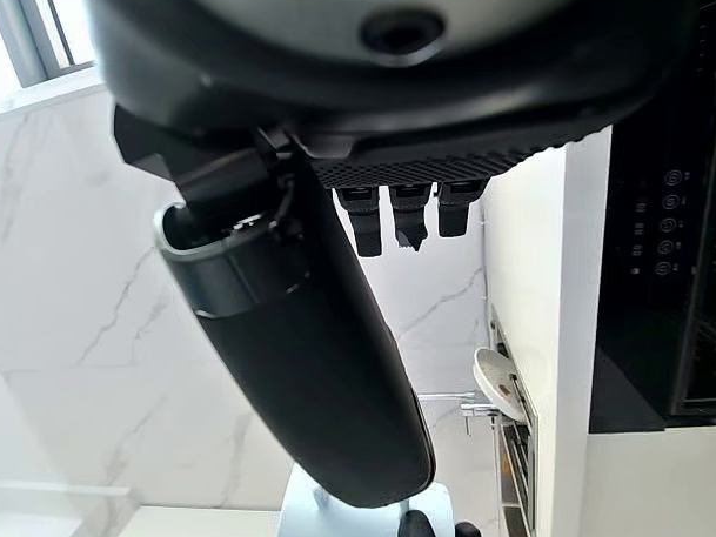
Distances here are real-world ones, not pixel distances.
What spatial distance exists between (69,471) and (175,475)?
0.371 m

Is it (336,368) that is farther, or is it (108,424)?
(108,424)

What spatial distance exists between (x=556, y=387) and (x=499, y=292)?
1.118 ft

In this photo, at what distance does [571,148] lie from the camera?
33.4 cm

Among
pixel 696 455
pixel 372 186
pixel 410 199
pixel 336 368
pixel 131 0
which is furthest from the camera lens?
pixel 696 455

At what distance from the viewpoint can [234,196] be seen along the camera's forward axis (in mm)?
62

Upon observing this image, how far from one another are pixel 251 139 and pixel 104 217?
1.020 m

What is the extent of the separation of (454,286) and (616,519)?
56.2cm

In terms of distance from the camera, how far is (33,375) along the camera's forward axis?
3.371 ft

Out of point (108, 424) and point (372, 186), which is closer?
point (372, 186)

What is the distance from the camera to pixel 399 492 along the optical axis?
9.7 cm

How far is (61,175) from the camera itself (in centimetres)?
85.9

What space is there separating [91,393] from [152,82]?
1279 mm

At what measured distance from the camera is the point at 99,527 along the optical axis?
1.142 meters

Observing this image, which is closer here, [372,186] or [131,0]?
[131,0]

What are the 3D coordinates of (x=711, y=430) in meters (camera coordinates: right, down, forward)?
(0.462, 0.212, 0.449)

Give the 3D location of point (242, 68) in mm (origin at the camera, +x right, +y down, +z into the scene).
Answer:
(-15, -26, 47)

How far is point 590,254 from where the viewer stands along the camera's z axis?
365 mm

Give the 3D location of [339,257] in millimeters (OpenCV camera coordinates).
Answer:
(-4, -2, 72)

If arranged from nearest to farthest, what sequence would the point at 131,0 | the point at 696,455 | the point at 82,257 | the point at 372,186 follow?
1. the point at 131,0
2. the point at 372,186
3. the point at 696,455
4. the point at 82,257

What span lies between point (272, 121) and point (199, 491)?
4.351 ft

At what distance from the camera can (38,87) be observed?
82.2 cm

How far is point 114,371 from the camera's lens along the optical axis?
989mm
